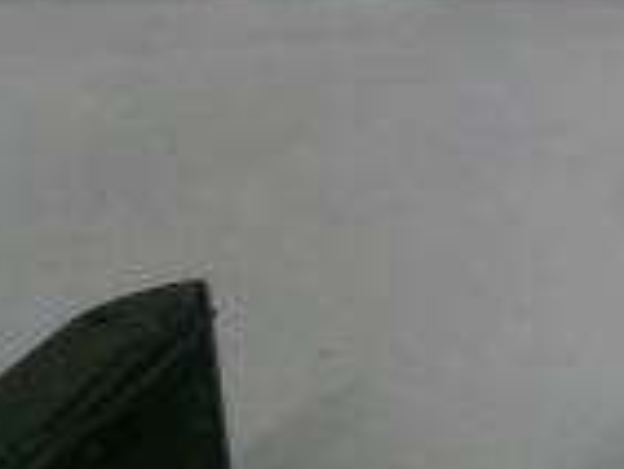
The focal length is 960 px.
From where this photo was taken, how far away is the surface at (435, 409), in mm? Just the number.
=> 119
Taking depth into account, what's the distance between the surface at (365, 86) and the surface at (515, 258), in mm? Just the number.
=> 37
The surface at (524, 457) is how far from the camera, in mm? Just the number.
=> 114
